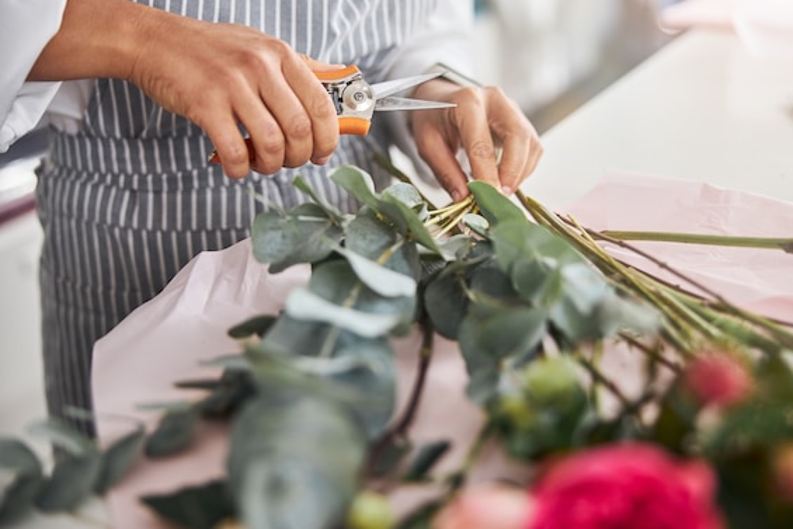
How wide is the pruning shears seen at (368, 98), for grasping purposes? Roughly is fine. 5 cm
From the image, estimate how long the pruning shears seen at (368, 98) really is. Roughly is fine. 17 cm
